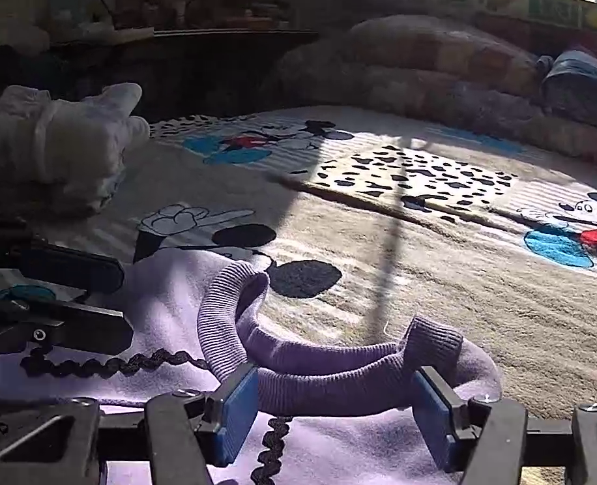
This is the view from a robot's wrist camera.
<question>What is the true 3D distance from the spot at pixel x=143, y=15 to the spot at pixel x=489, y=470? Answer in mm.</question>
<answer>approximately 2060 millimeters</answer>
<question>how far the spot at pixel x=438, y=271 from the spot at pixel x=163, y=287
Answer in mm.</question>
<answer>approximately 253 millimeters</answer>
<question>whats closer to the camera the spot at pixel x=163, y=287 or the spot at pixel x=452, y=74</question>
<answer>the spot at pixel x=163, y=287</answer>
